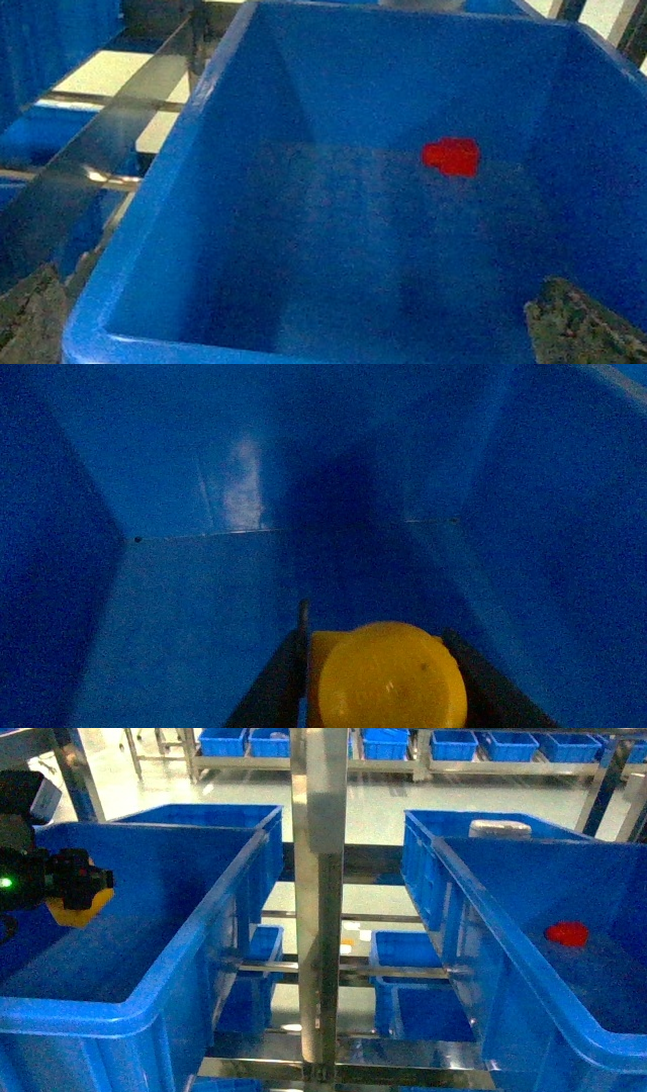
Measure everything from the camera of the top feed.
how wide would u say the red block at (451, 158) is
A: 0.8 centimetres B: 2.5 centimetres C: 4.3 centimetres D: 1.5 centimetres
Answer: C
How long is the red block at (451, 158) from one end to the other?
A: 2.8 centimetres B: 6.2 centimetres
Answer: B
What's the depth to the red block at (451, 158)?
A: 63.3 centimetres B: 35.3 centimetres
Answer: A
